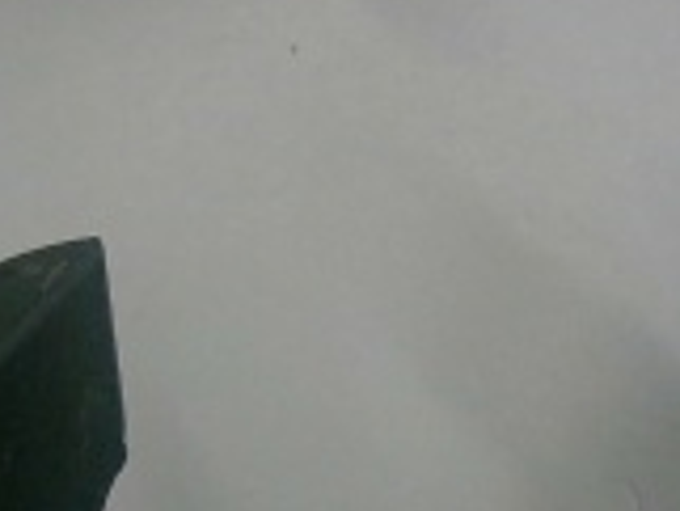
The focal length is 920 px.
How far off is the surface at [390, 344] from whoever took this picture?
The camera is 15.3 cm from the surface at [390, 344].

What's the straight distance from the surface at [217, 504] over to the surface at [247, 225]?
The distance is about 5.2 cm.

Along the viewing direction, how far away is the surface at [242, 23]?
About 19.7 cm from the camera.

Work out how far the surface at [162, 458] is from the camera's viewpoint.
Its depth is about 15.9 cm.

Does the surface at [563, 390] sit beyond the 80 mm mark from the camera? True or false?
True.

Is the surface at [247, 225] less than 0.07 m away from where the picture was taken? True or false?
False.

